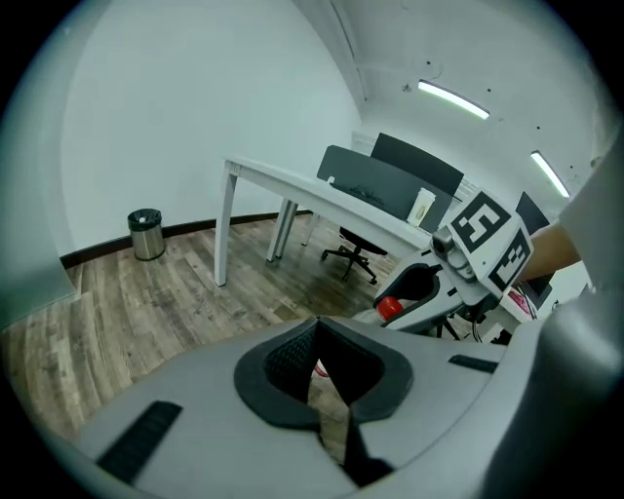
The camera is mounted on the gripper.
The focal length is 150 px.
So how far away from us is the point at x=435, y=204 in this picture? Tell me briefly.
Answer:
67 centimetres or so.
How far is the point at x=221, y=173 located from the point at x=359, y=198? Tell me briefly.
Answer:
Looks like 122 centimetres.
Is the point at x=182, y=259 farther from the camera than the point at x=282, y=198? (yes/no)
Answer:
No.
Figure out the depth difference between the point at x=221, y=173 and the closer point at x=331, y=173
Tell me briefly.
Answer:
22 centimetres more distance.
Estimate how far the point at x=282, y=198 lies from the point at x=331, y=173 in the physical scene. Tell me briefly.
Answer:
Best guess: 129 centimetres.
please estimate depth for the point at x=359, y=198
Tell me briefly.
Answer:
Approximately 75 centimetres.
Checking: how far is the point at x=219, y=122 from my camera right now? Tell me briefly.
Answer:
Depth: 84 centimetres.
